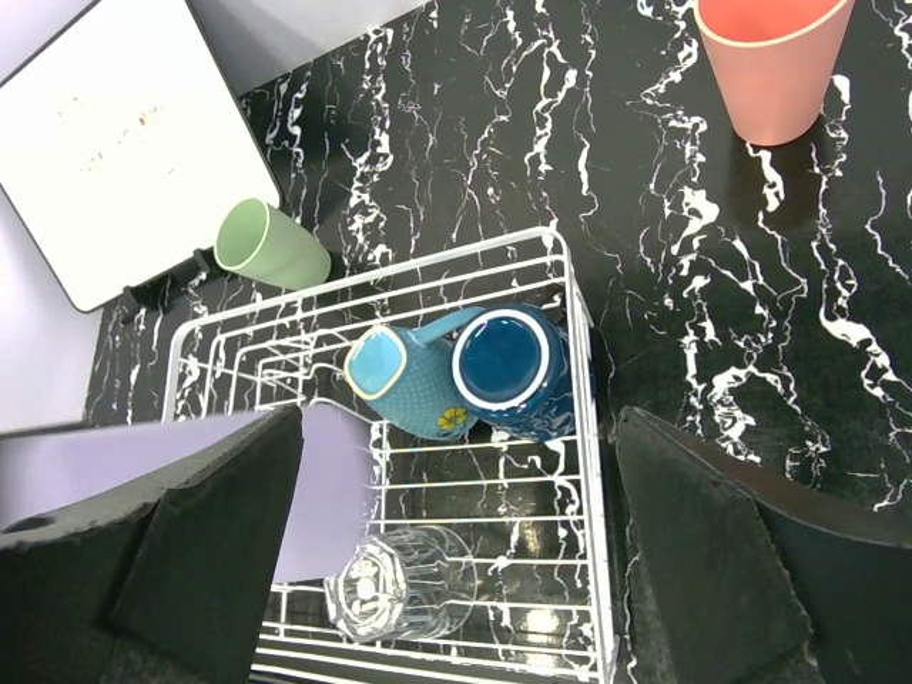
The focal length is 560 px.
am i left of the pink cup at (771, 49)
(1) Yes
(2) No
(1) Yes
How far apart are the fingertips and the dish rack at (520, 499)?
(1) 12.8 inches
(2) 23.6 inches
(1) 12.8 inches
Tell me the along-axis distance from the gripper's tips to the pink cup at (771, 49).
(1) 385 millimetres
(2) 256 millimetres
(2) 256 millimetres
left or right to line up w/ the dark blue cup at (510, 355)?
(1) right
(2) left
(1) right
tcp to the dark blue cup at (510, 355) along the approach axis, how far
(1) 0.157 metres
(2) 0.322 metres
(1) 0.157 metres
